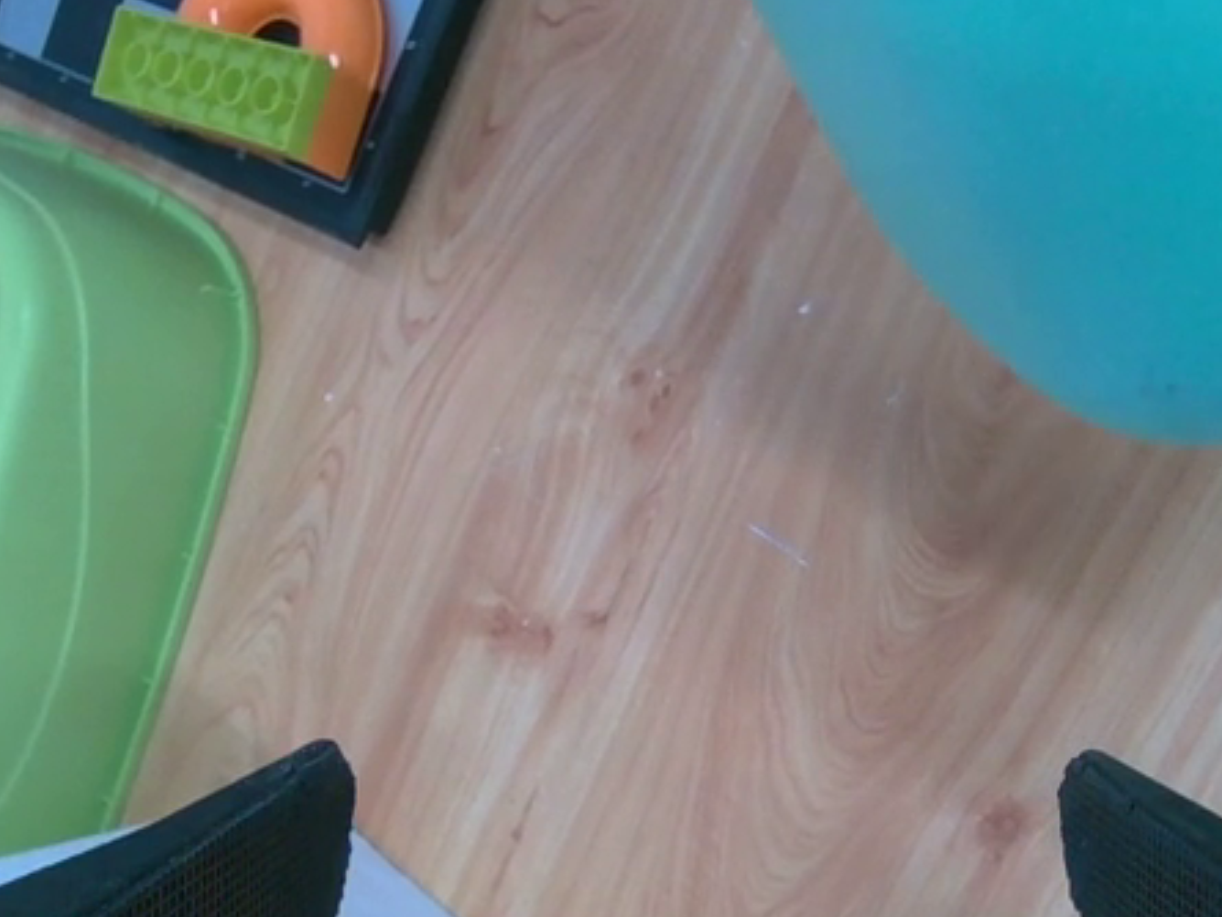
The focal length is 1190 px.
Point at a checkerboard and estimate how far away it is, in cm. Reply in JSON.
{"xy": [4, 6], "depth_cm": 48.4}
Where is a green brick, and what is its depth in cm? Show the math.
Position in the image: (204, 80)
Endpoints: (198, 131), (224, 33)
Size in the image = √((224 − 198)² + (131 − 33)²) = 101 px
Real size ≈ 3.3 cm
Depth = focal length × real size / size in the image = 1190 × 3.3 / 101 = 38.9 cm
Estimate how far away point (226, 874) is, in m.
0.111
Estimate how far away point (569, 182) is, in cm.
39.3
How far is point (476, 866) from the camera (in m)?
0.398
